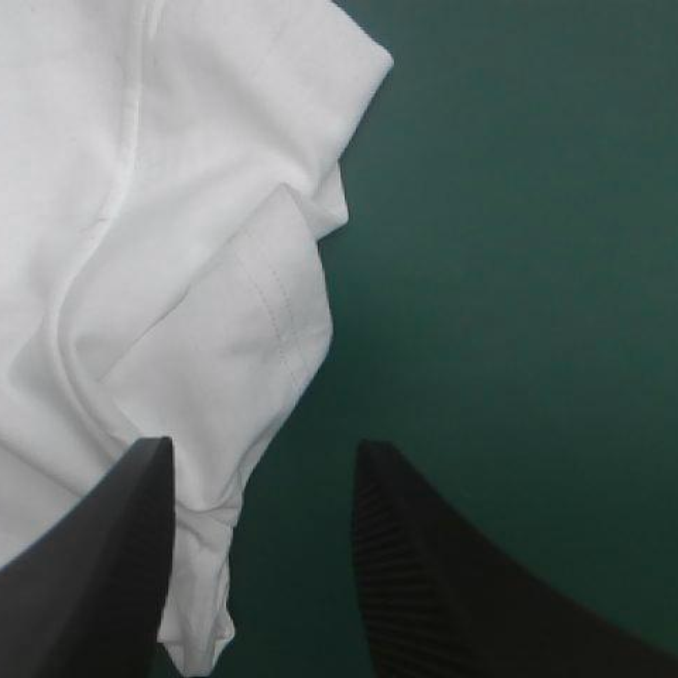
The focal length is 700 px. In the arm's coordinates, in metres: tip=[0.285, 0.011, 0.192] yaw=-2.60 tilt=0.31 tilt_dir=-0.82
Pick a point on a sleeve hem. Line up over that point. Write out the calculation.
Sleeve hem: at (259, 305)
Going straight down, the gripper lands at: (279, 393)
Offset right in the picture ≈ -0.006 m
Offset up in the picture ≈ 0.028 m
Picture right, in the arm's axes = (cos(yaw), sin(yaw)) = (cos(-2.60), sin(-2.60)) = (-0.857, -0.516)
Picture up, in the arm's axes = (-sin(yaw), cos(yaw)) = (0.516, -0.857)
Move = offset right × picture right + offset up × picture up = -0.006 × (-0.857, -0.516) + 0.028 × (0.516, -0.857) = (0.020, -0.021) m
Goal = tip + move = (0.285, 0.011) + (0.020, -0.021) = (0.305, -0.010) m
Length of the move = √(0.020² + (-0.021)²) = 0.029 m
Lined up to begin with (within 0.02 m)? 0.029 ≥ 0.02, so no
